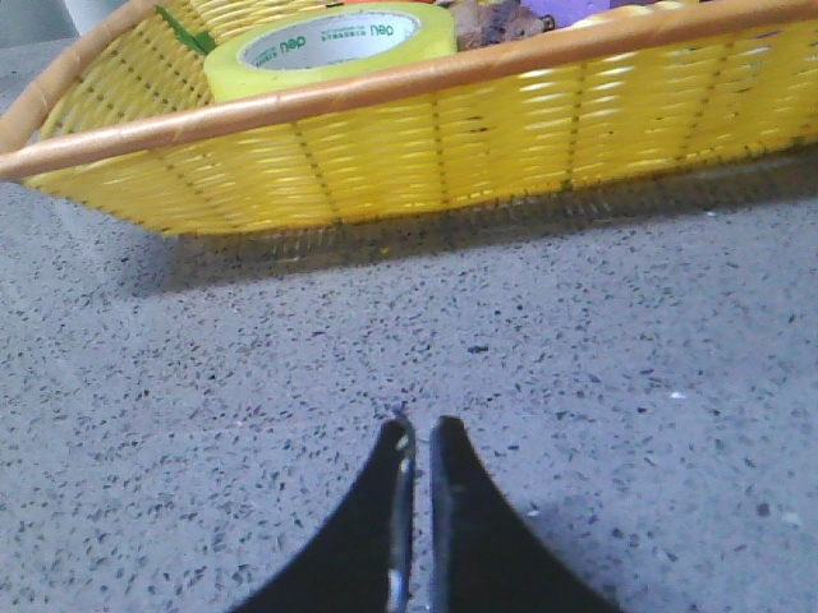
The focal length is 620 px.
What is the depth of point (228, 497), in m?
0.165
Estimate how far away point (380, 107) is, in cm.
18.7
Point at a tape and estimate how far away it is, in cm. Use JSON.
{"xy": [355, 38], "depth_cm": 31.2}
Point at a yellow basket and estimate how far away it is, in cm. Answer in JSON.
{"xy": [703, 83], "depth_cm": 19.4}
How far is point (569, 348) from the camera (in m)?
0.187
